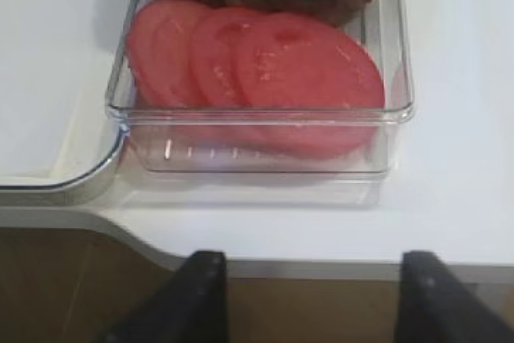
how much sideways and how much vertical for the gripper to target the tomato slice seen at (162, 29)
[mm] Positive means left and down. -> +70, -6
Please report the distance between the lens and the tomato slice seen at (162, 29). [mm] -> 324
